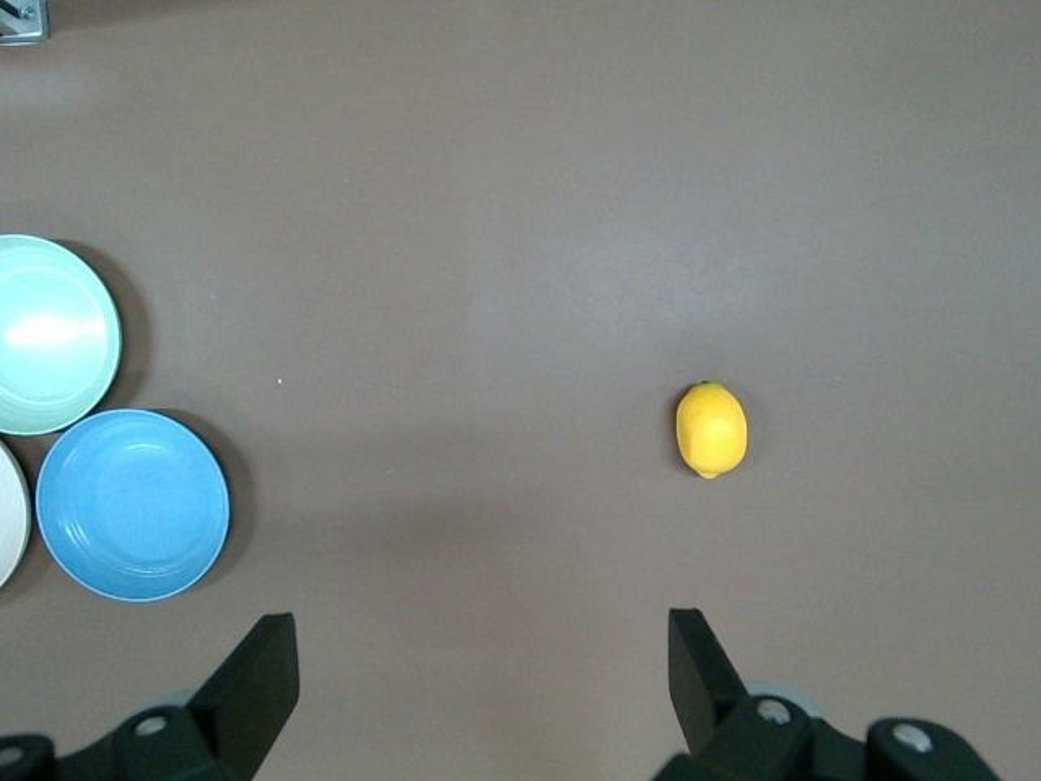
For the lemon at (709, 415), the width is 61 millimetres.
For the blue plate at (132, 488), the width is 193 millimetres.
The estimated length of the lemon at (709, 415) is 89 millimetres.
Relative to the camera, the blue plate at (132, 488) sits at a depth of 640 millimetres.
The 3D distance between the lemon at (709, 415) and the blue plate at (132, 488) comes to 580 millimetres.
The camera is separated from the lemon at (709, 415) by 577 millimetres.
